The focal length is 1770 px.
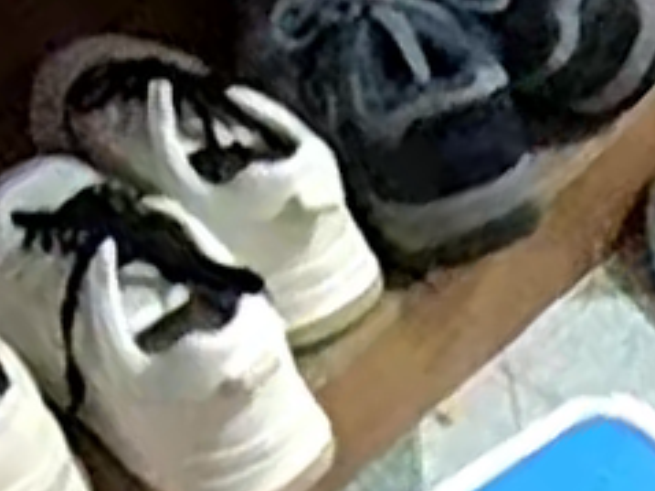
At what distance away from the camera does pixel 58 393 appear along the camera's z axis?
84.7 centimetres

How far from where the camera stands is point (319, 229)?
2.783 ft

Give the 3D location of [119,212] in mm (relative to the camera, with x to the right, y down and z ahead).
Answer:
(-96, -15, 827)

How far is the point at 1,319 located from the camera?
0.871 metres

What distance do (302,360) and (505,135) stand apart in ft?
0.505

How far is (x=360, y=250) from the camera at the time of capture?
0.895 m

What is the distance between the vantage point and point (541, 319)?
1024mm

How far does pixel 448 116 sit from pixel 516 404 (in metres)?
0.190

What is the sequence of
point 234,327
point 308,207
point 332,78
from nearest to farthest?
1. point 234,327
2. point 308,207
3. point 332,78

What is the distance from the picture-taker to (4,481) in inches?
30.66

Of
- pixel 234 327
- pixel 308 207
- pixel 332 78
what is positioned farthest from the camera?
pixel 332 78

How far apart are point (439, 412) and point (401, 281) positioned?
0.333 feet

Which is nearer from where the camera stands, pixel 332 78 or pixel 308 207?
pixel 308 207

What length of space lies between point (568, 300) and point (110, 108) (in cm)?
29.5

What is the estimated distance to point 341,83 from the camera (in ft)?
2.998

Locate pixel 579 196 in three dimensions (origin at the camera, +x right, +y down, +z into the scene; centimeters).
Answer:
(14.7, -2.9, 102.7)

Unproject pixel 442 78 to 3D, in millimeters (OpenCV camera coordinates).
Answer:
(58, -84, 884)

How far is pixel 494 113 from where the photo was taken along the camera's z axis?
0.891 meters

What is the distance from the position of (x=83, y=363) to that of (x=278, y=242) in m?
0.111

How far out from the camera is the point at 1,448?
777 millimetres

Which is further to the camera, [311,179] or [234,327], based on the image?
[311,179]
